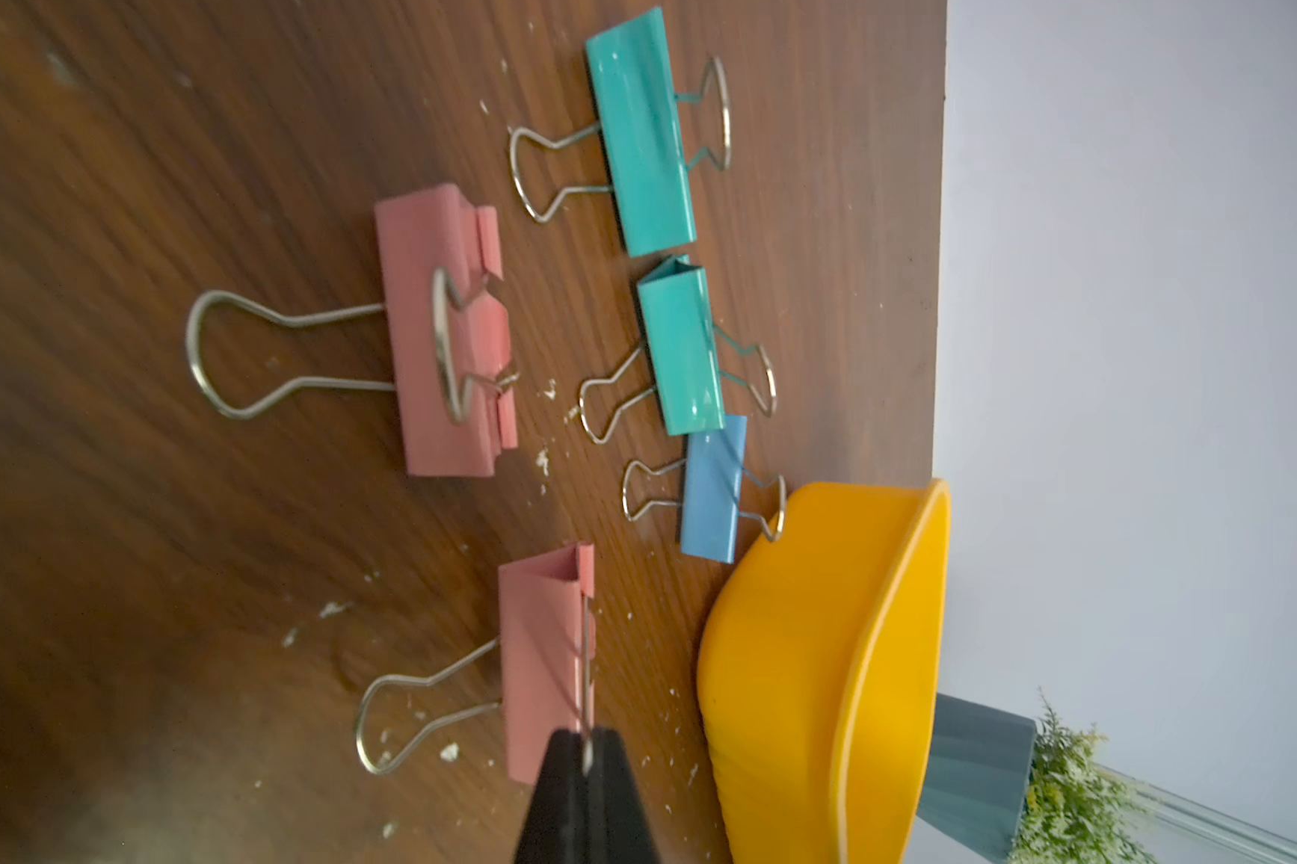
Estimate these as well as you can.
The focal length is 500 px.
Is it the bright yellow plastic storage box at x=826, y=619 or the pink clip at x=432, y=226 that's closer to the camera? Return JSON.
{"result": "pink clip"}
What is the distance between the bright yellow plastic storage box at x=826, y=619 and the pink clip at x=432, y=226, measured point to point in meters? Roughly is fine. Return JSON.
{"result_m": 0.18}
